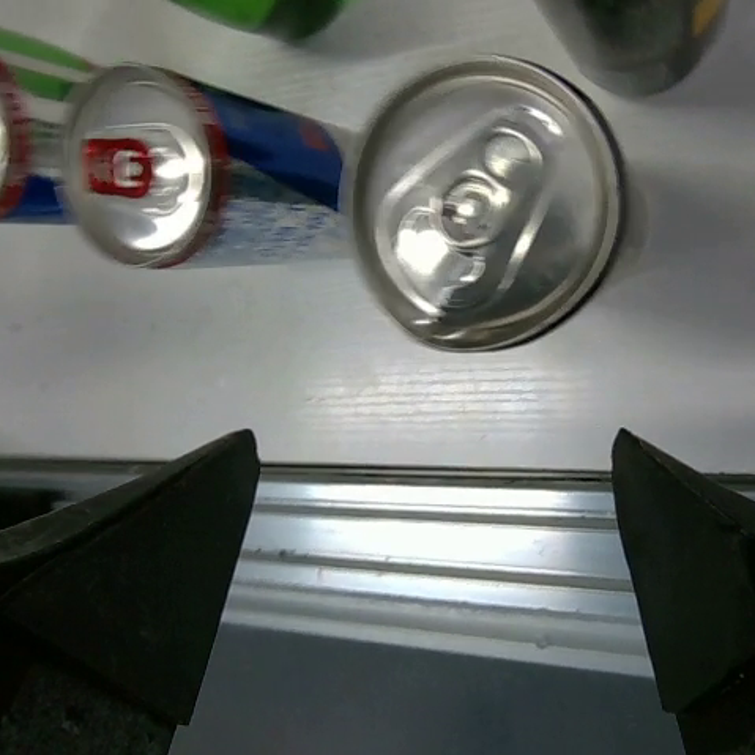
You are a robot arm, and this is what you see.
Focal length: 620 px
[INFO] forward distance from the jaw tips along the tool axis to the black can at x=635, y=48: 11 cm
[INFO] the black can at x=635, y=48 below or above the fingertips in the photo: above
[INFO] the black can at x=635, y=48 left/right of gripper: right
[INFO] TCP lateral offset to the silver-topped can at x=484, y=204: 1 cm right
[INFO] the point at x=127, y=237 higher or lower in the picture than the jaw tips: higher
